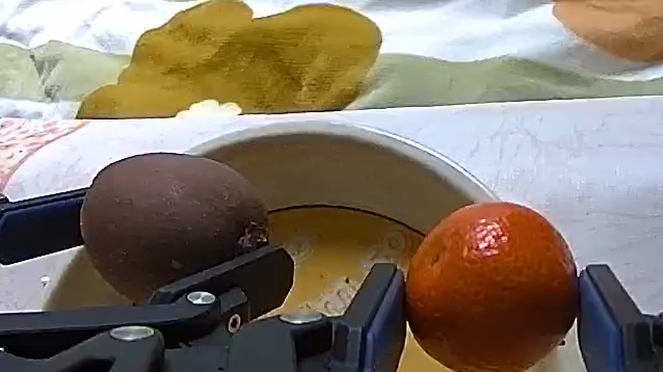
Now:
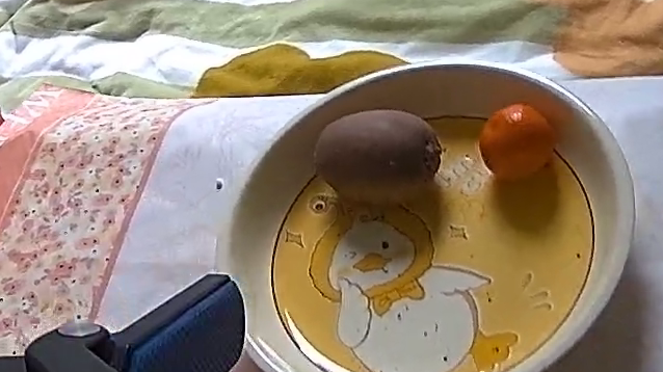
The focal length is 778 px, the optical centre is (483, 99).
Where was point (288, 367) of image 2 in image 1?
out of view
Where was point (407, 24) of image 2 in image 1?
out of view
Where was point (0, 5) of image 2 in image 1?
out of view
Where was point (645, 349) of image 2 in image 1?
out of view
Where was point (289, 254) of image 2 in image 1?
out of view
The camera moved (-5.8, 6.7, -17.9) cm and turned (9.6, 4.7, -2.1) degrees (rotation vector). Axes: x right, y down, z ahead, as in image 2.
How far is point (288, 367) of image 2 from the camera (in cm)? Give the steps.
Match in image 1: out of view, so can't triangulate
Depth ≈ 31.6 cm
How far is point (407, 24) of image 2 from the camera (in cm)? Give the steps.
Match in image 1: out of view, so can't triangulate
Depth ≈ 76.3 cm
